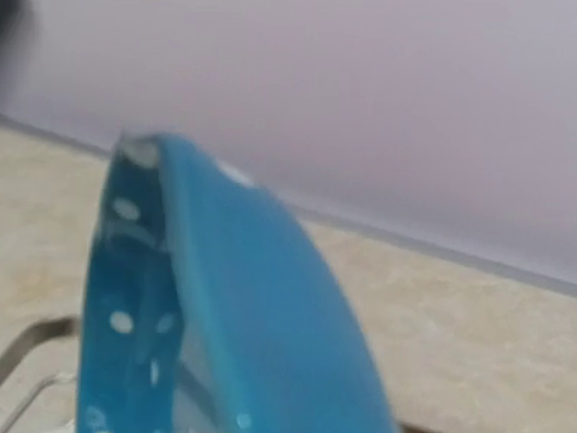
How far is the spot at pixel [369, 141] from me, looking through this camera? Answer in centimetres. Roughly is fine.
59 cm

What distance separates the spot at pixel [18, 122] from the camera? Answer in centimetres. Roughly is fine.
70 cm

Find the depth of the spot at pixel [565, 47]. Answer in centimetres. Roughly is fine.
50 cm

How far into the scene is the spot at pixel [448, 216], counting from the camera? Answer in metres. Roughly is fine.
0.61 m

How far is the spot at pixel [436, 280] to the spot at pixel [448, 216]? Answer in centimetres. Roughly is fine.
7 cm

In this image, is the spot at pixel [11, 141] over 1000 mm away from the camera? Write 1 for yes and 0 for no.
0

